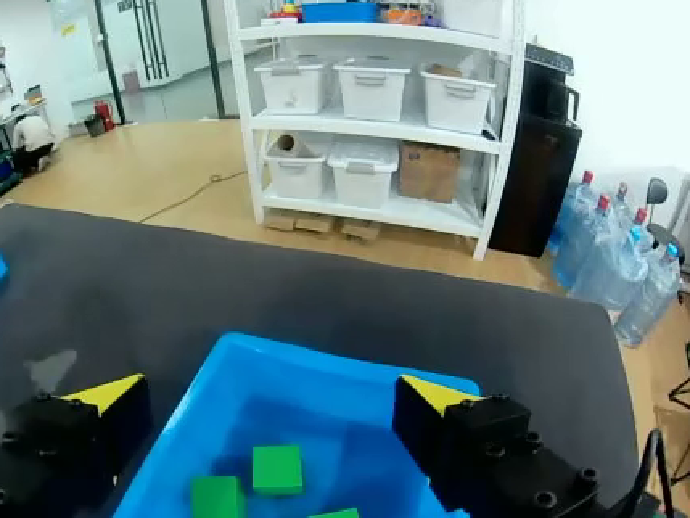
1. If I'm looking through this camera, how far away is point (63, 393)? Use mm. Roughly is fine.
219
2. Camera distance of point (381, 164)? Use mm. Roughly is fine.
1384
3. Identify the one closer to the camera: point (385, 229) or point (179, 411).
point (179, 411)
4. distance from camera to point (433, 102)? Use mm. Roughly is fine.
1173
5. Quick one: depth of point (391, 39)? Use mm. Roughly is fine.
1413
